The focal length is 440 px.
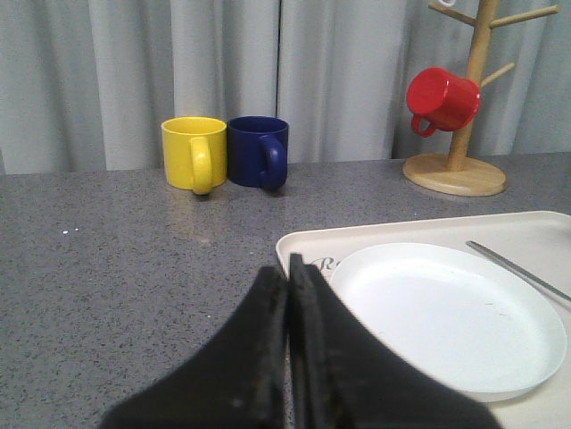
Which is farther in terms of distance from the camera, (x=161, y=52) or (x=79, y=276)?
(x=161, y=52)

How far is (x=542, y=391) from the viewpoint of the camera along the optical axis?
1.014 feet

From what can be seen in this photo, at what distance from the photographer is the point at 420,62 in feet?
2.300

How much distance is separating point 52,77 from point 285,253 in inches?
16.57

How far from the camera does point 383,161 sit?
73.2cm

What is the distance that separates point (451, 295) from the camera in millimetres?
404

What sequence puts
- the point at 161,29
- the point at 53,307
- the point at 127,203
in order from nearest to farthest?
1. the point at 53,307
2. the point at 127,203
3. the point at 161,29

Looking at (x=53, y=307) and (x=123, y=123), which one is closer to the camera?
(x=53, y=307)

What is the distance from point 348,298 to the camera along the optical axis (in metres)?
0.390

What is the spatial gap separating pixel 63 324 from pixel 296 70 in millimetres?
456

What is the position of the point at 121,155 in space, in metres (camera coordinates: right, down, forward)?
(-0.242, -0.058, 0.648)

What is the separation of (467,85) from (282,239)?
325 mm

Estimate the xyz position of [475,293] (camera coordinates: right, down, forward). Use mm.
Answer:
(174, 91, 405)

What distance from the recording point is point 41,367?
313 millimetres

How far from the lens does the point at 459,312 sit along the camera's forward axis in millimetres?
382

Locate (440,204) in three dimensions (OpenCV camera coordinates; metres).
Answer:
(0.206, 0.013, 0.587)

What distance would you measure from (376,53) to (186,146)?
1.041 feet

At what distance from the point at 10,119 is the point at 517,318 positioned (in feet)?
2.108

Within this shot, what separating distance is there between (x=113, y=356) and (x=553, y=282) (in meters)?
0.403

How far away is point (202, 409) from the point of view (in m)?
0.055

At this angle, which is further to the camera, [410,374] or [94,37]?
[94,37]

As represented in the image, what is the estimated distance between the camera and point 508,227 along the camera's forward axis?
1.732ft

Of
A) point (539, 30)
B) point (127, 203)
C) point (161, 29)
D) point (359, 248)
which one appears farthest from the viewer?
point (539, 30)
